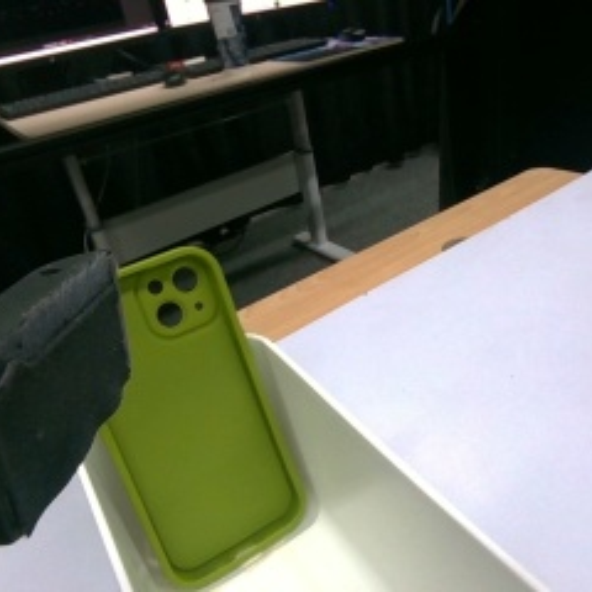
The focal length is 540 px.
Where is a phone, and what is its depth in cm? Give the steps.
Location: (203, 432)
Endpoints: (130, 266), (239, 563)
Size in the image = √((239 - 130)² + (563 - 266)²) = 316 px
Physical size ≈ 15.1 cm
Depth = focal length · physical size / size in the image = 540 · 15.1 / 316 = 25.8 cm
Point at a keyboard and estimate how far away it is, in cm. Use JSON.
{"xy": [94, 94], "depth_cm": 128.8}
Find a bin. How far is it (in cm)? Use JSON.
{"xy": [390, 519], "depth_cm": 20.6}
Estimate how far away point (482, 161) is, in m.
1.577
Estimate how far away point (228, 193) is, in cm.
182.4
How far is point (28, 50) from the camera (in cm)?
131.5
